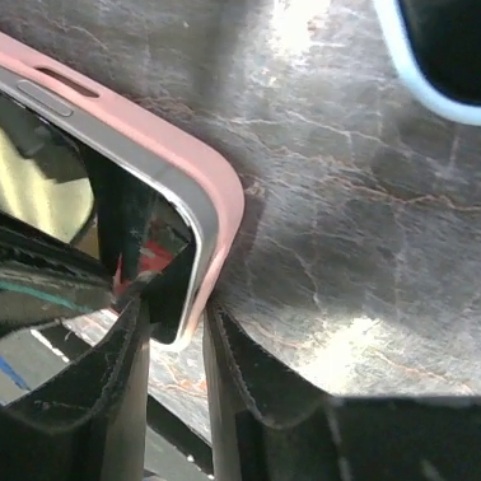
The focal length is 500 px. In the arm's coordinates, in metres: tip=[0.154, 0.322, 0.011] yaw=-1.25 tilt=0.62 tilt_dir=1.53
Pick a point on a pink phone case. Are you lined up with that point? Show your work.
Pink phone case: at (163, 139)
Where the gripper would land, going straight down: (178, 308)
Error right in the picture ≈ -0.002 m
Error up in the picture ≈ 0.055 m
Picture right, in the arm's axes = (cos(yaw), sin(yaw)) = (cos(-1.25), sin(-1.25)) = (0.315, -0.949)
Picture up, in the arm's axes = (-sin(yaw), cos(yaw)) = (0.949, 0.315)
Move = error right · picture right + error up · picture up = -0.002 · (0.315, -0.949) + 0.055 · (0.949, 0.315) = (0.052, 0.019) m
Goal = tip + move = (0.154, 0.322) + (0.052, 0.019) = (0.206, 0.341) m
Distance to move = √(0.052² + 0.019²) = 0.055 m
Lined up (within 0.02 m)? 0.055 ≥ 0.02, so no
